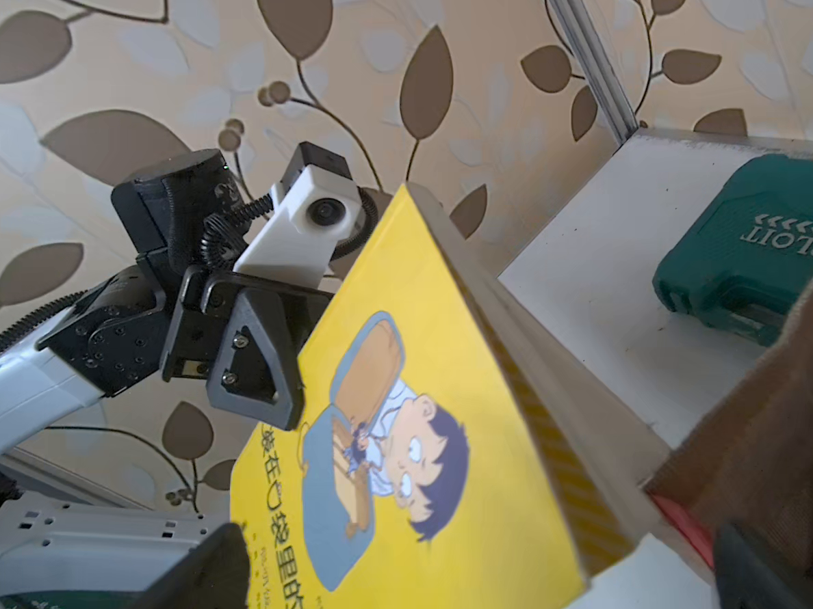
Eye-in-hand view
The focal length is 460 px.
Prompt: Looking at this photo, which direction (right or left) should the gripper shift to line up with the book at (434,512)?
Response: left

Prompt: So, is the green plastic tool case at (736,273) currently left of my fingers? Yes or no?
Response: no

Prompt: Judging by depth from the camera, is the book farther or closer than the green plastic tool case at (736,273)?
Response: closer

